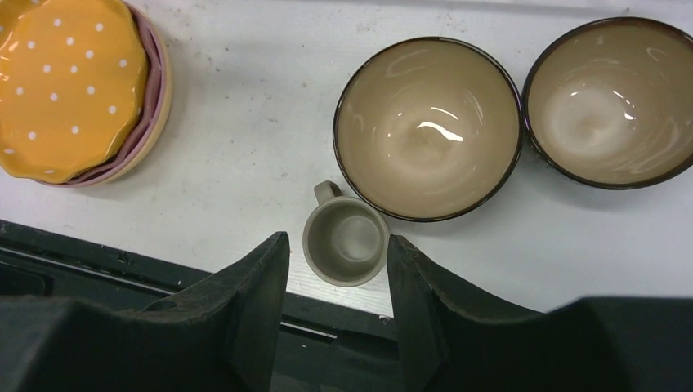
Q1. If the gripper moves 20 centimeters in the direction it points, is it still short of the cup at pixel [345, 232], or not? Answer yes or no.
A1. no

Q2. Give the along-axis distance from the fingertip plane to the orange dotted plate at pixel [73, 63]. Tell me briefly.
A2. Still 23.1 centimeters.

Q3. How far is the cup at pixel [345, 232] laterally from where the fingertips are? Tell me briefly.
A3. Something like 0.4 centimeters right.

Q4. Test item: indicate whether the orange dotted plate is located left or right of the gripper. Answer in a sentence.
A4. I'd say left.

